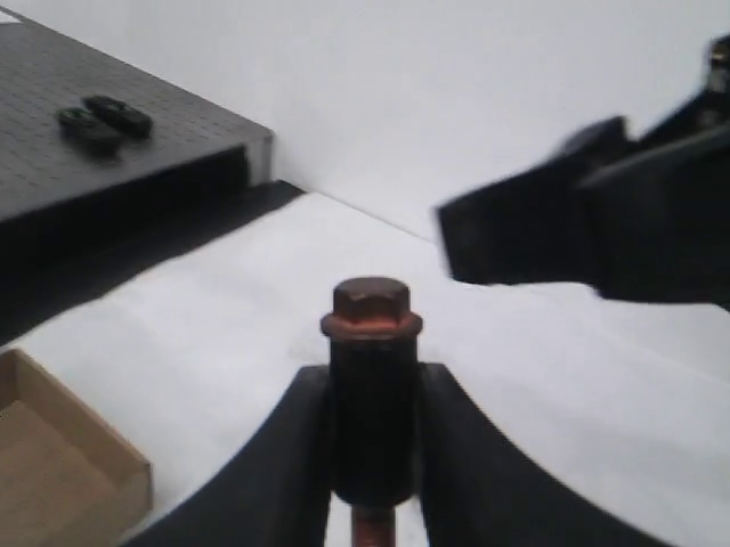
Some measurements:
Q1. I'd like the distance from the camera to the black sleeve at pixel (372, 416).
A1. Approx. 11 cm.

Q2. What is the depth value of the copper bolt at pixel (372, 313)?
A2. Approx. 11 cm.

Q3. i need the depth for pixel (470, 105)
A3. Approx. 65 cm.

